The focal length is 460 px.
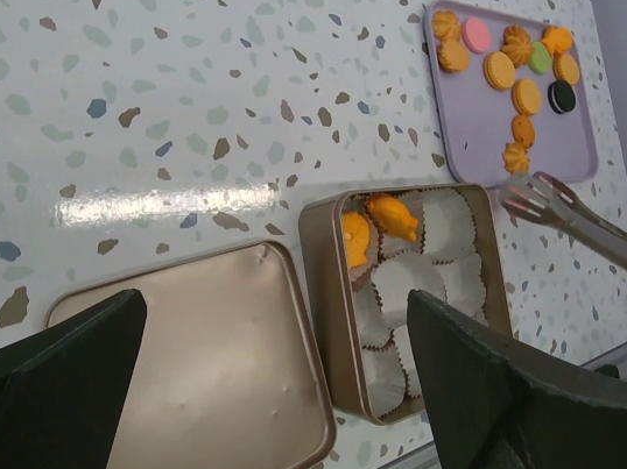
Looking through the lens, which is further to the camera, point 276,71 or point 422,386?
point 276,71

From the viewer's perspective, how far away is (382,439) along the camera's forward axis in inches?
16.35

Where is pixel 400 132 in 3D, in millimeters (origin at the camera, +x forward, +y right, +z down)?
(469, 89, -106)

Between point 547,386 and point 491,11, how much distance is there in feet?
1.997

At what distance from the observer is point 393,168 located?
459mm

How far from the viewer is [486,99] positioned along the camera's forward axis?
0.548 metres

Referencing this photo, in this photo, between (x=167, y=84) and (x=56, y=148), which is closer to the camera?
(x=56, y=148)

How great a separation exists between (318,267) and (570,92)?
0.491 metres

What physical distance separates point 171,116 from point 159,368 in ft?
0.612

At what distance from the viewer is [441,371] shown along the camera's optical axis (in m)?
0.115

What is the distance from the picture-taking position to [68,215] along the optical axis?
0.298 metres

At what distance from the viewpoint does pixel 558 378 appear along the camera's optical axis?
3.02 inches

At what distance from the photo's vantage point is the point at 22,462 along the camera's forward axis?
0.264 feet

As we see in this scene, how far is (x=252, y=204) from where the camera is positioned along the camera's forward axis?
372 mm

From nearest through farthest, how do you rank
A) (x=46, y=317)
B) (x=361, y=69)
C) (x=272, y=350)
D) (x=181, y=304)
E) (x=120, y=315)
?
(x=120, y=315) < (x=46, y=317) < (x=181, y=304) < (x=272, y=350) < (x=361, y=69)

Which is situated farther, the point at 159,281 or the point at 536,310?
the point at 536,310

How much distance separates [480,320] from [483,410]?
39.4cm

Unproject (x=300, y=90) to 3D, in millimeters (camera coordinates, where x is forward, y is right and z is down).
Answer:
(409, -12, -131)

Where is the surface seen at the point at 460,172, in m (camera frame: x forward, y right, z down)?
(0.507, 0.163, -0.069)

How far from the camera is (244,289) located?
35.7cm

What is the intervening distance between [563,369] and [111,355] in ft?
0.344

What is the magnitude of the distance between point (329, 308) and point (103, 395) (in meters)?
0.260

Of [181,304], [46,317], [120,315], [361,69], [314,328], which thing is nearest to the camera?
[120,315]
